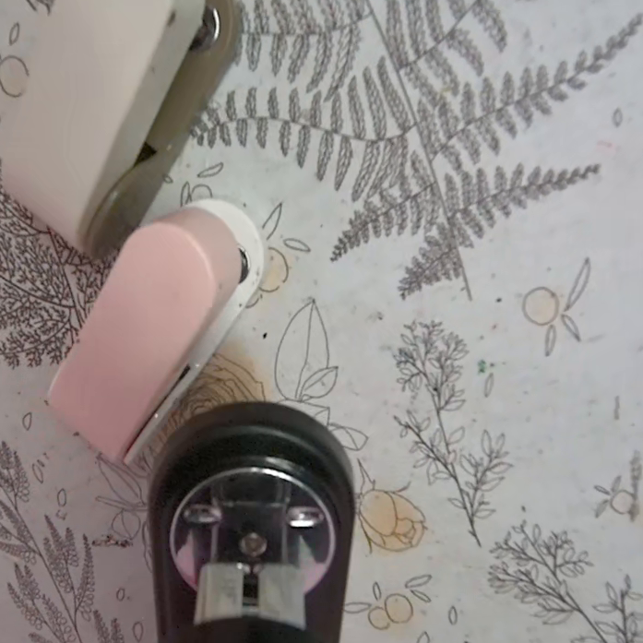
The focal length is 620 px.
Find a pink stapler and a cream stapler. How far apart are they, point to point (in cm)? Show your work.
Pink stapler: pixel (188, 269), depth ~ 12.3 cm
Cream stapler: pixel (133, 54), depth ~ 11.6 cm
Difference in the image plane ~ 3.8 cm
Depth difference = 12.3 - 11.6 = 0.7 cm
Total distance = sqrt(difference in the image plane**2 + depth difference**2) = sqrt(3.8**2 + 0.7**2) = 3.9 cm
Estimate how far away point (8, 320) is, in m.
0.181
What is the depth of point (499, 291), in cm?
15.0
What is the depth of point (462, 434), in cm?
16.1
